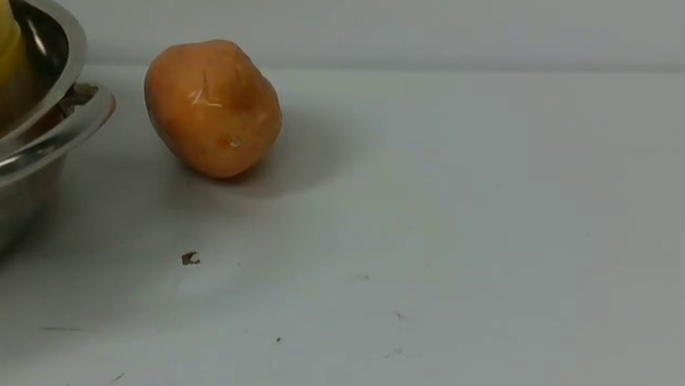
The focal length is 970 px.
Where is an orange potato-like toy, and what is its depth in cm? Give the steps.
Pixel: (215, 117)
Opposite edges: (165, 50), (258, 162)
Span in the image = √((258 − 165)² + (162 − 50)²) = 146 px
Actual span ≈ 7.0 cm
Distance = focal length × actual span / span in the image = 970 × 7.0 / 146 = 46.5 cm
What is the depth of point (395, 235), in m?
0.437
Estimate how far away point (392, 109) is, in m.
0.537
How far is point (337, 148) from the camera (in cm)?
50.3
